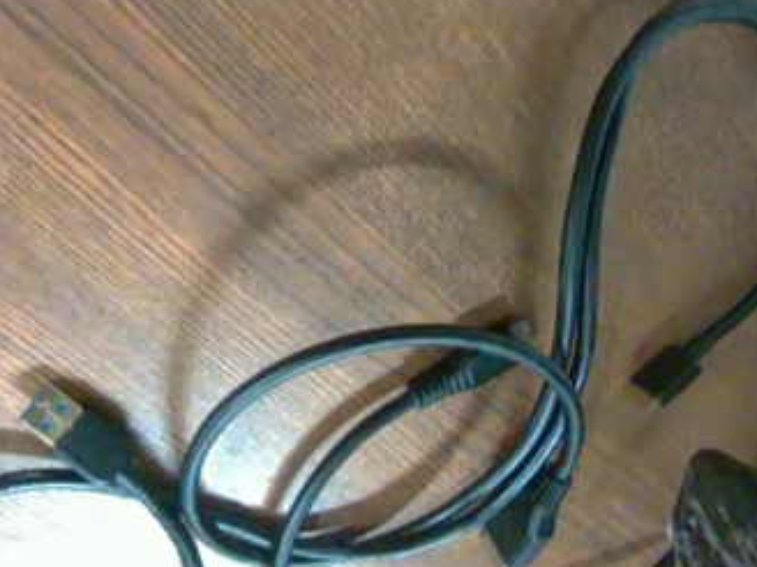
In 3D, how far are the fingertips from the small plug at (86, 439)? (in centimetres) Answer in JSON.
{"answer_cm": 13.5}

